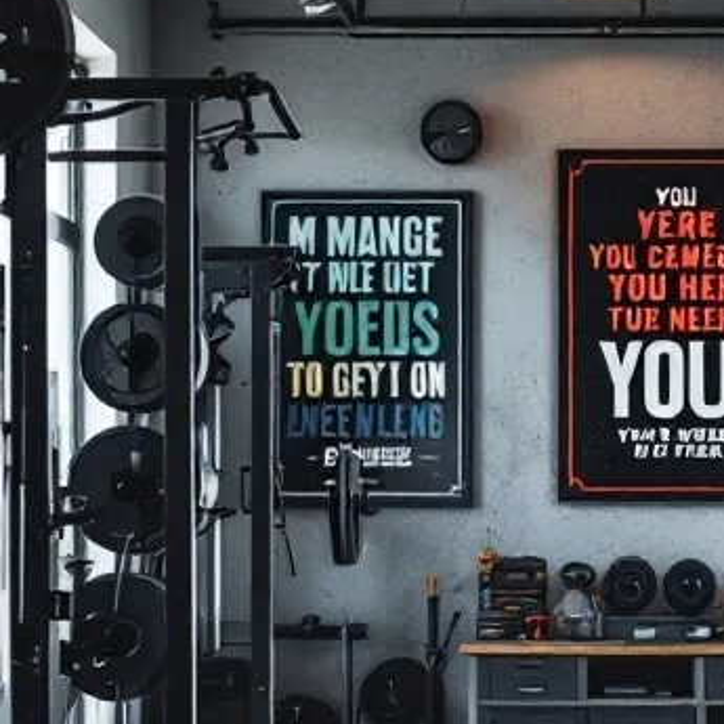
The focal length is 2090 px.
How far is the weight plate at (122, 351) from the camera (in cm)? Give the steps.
Opposite edges: (129, 301), (129, 414)
Real size ≈ 32.9 cm
Size in pixels = 414 − 301 = 113 px
Distance = focal length × real size / size in pixels = 2090 × 32.9 / 113 = 608.5 cm
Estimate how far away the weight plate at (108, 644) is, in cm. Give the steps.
Opposite edges: (115, 571), (114, 703)
Real size ≈ 34.4 cm
Size in pixels = √((115 − 114)² + (703 − 571)²) = 132 px
Distance = focal length × real size / size in pixels = 2090 × 34.4 / 132 = 544.7 cm
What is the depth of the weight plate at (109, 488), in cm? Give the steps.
Opposite edges: (117, 426), (117, 554)
Real size ≈ 35.1 cm
Size in pixels = 554 − 426 = 128 px
Distance = focal length × real size / size in pixels = 2090 × 35.1 / 128 = 573.1 cm
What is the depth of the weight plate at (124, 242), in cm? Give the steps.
Opposite edges: (135, 194), (135, 290)
Real size ≈ 28.5 cm
Size in pixels = 290 − 194 = 96 px
Distance = focal length × real size / size in pixels = 2090 × 28.5 / 96 = 620.5 cm
